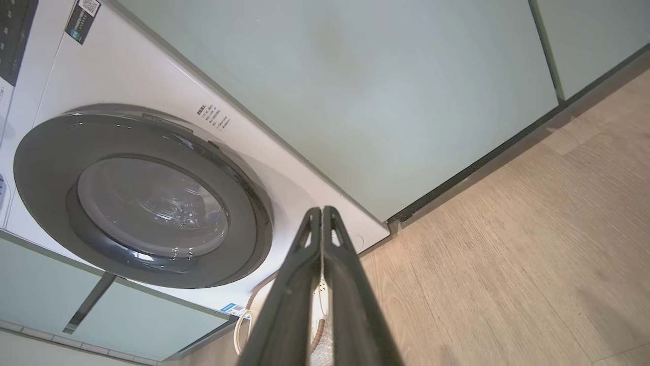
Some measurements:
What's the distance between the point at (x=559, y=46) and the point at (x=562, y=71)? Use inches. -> My estimate is 1.9 in.
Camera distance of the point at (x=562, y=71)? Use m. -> Around 0.400 m.
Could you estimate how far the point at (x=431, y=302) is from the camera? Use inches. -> Around 18.9 in.
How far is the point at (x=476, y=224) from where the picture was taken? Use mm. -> The point at (x=476, y=224) sits about 504 mm away.
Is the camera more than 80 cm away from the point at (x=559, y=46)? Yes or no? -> no
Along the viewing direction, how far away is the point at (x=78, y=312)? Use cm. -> The camera is 74.1 cm from the point at (x=78, y=312).
